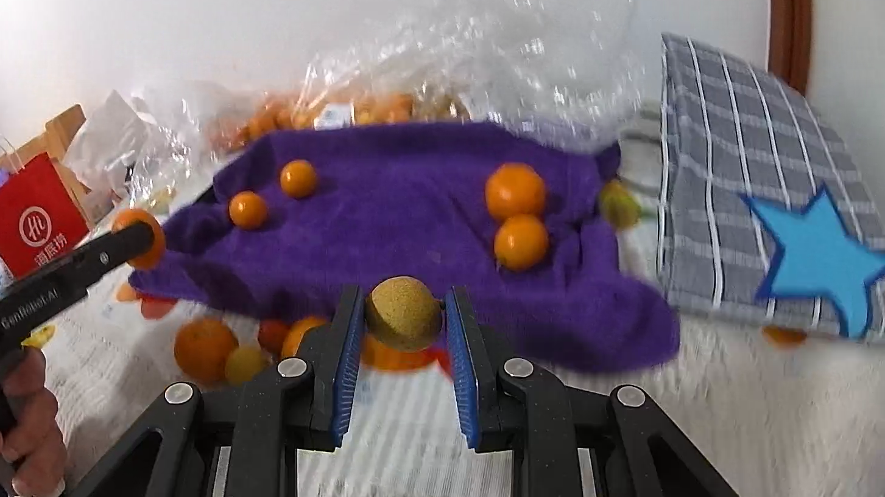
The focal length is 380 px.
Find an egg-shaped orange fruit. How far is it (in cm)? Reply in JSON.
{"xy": [514, 189], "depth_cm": 24.0}
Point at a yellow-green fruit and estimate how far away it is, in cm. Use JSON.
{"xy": [402, 315], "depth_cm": 11.0}
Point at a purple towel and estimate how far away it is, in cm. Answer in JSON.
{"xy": [399, 200], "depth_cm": 30.7}
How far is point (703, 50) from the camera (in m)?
0.288
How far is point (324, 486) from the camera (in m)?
0.132
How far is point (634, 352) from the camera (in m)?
0.149
